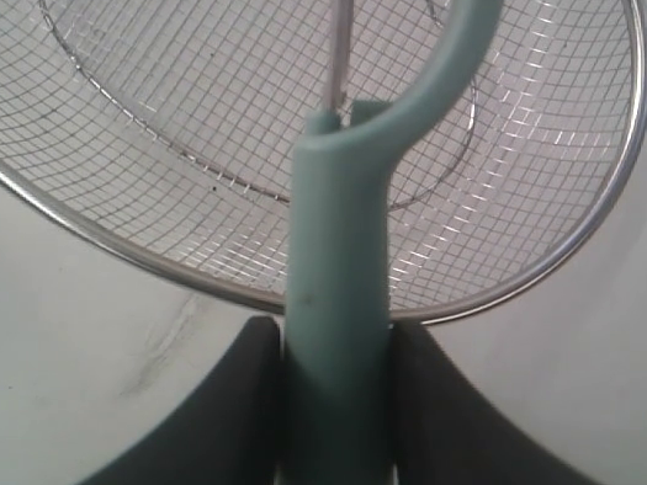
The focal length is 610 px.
ok so pixel (141,32) and the peeler at (340,307), which one is further away from the camera in this shot
Answer in a sentence. Of pixel (141,32) and the peeler at (340,307), the more distant from the viewpoint is pixel (141,32).
what depth is pixel (11,33) at
No need to be exact. Answer in a sentence. The z-distance from the camera to pixel (11,33) is 257 mm.
Which is nearer to us in this shot, pixel (503,218) or pixel (482,41)? Answer in a sentence. Comparing how far pixel (503,218) and pixel (482,41) are from the camera, the nearer is pixel (482,41).
please estimate depth for pixel (593,224)
No need to be exact. Answer in a sentence. The photo places pixel (593,224) at a depth of 207 mm.
